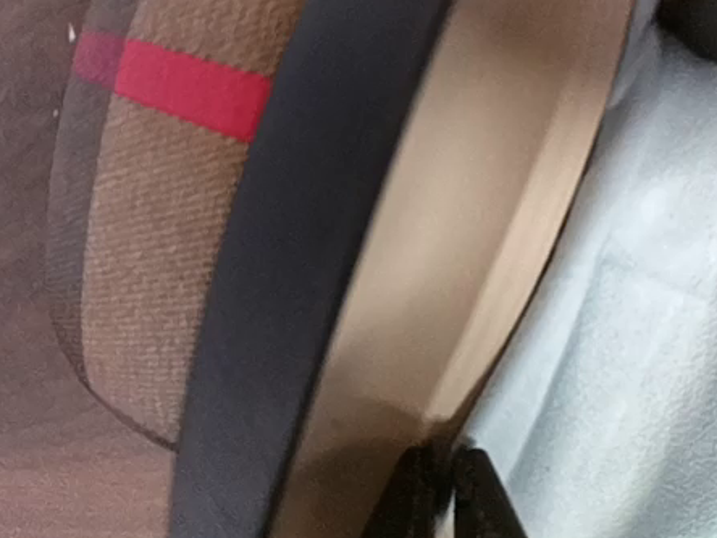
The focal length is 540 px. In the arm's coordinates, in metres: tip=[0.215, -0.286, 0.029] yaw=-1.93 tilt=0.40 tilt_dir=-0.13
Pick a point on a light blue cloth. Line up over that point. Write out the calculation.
Light blue cloth: pixel (648, 416)
Spot straight below the gripper: (445, 472)
Error right in the picture: about 0.038 m
Error up in the picture: about 0.011 m
Picture right, in the arm's axes = (cos(yaw), sin(yaw)) = (cos(-1.93), sin(-1.93)) = (-0.352, -0.936)
Picture up, in the arm's axes = (-sin(yaw), cos(yaw)) = (0.936, -0.352)
Move = error right * picture right + error up * picture up = 0.038 * (-0.352, -0.936) + 0.011 * (0.936, -0.352) = (-0.003, -0.039) m
Goal = tip + move = (0.215, -0.286) + (-0.003, -0.039) = (0.212, -0.325) m
Distance to move = sqrt((-0.003)^2 + (-0.039)^2) = 0.039 m
Lined up before the move (within 0.02 m)? 0.039 >= 0.02, so no
